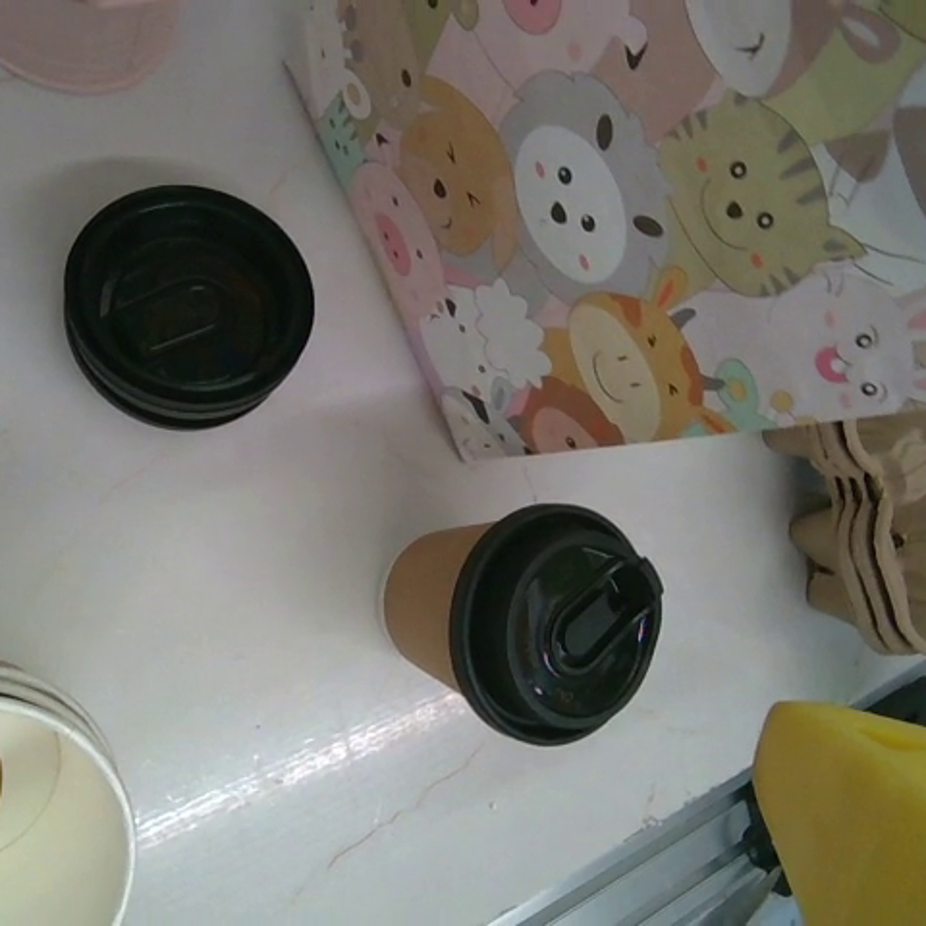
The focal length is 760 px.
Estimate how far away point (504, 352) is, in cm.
29.2
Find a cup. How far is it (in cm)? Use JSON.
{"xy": [58, 857], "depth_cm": 23.0}
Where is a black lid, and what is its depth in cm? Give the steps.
Pixel: (188, 288)
Edges: (66, 308), (311, 308)
Apparent size = 311 - 66 = 245 px
Physical size: about 8.8 cm
Distance = focal length * physical size / apparent size = 760 * 8.8 / 245 = 27.3 cm
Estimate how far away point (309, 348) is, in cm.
34.5
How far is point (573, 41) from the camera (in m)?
0.20
